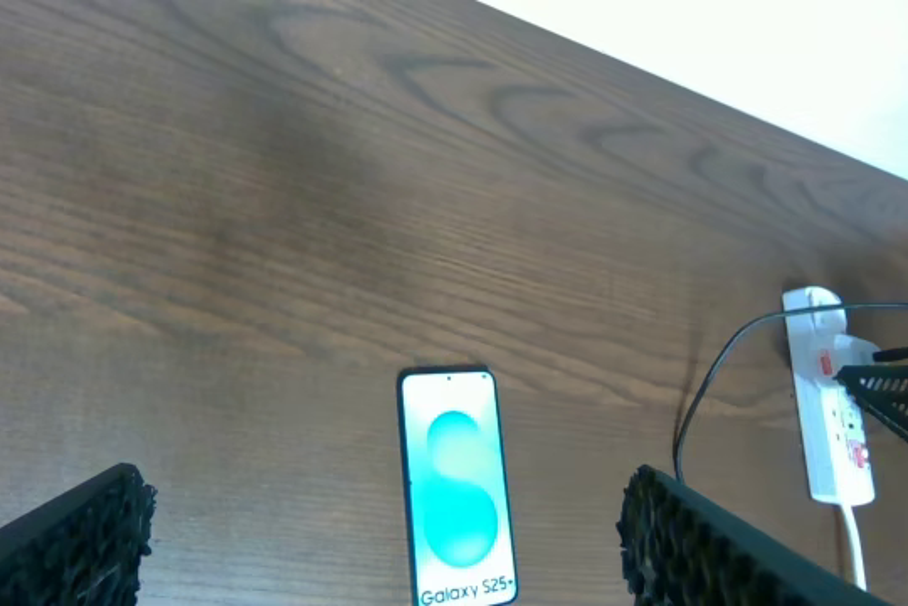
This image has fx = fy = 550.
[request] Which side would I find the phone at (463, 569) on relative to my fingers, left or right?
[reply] Right, no doubt.
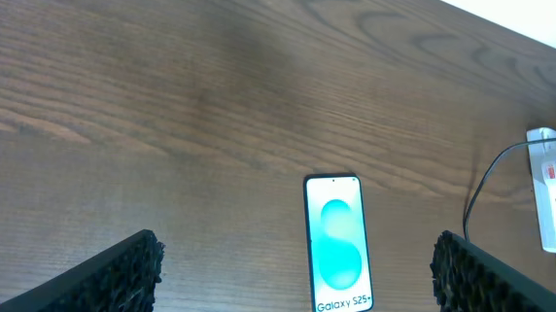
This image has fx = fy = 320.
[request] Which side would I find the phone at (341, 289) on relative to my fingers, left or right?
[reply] Right, no doubt.
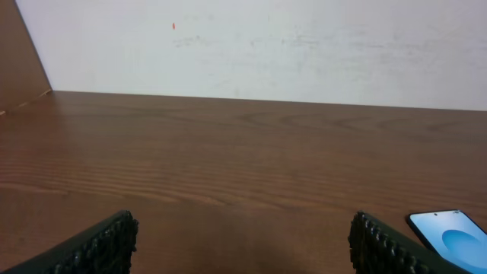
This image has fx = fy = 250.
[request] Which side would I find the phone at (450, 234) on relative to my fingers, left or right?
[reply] Right, no doubt.
